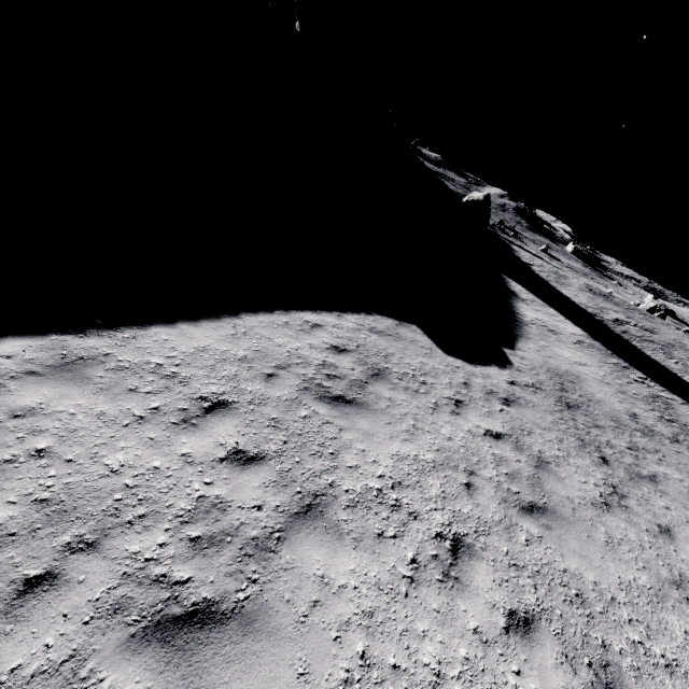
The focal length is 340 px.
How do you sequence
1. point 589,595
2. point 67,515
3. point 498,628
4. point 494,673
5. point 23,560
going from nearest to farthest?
point 23,560
point 67,515
point 494,673
point 498,628
point 589,595

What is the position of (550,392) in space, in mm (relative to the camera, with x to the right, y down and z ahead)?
(7247, 1684, 12109)

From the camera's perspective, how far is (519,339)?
53.5 ft

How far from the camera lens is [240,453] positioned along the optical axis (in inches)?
192

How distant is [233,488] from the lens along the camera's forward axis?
4.41 meters

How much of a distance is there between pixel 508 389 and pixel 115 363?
33.9ft

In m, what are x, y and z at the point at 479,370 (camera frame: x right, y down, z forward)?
(4.35, 0.85, 11.09)

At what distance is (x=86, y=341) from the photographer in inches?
222

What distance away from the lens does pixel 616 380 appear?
16703mm

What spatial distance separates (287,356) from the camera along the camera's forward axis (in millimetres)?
7371

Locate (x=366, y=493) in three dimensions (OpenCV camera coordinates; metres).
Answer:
(0.33, 2.22, 5.13)

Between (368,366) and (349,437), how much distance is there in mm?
2627

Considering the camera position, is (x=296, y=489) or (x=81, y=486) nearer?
(x=81, y=486)

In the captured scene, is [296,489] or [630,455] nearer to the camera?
[296,489]

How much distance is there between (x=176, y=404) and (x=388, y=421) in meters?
3.84

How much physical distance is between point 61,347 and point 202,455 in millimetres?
2971

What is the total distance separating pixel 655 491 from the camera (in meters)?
8.97

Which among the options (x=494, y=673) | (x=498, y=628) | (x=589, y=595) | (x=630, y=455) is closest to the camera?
(x=494, y=673)

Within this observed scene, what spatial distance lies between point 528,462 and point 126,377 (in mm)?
8031

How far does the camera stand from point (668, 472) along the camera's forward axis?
10453 millimetres

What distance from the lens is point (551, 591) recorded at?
4.94 meters

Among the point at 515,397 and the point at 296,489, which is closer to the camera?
the point at 296,489

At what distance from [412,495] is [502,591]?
161 cm
